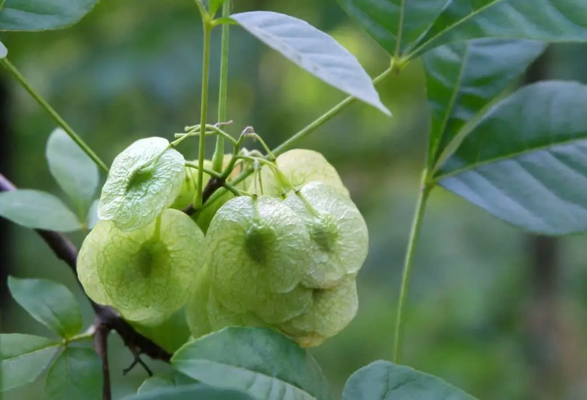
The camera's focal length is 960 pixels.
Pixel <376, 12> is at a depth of 180 mm.
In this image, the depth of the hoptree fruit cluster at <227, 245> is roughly 159 mm.
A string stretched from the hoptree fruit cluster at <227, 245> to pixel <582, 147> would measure 77 mm.
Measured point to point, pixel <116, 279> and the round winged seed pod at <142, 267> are 5 mm apart.
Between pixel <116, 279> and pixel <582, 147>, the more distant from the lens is pixel <582, 147>.
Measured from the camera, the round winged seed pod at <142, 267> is 163 mm away.
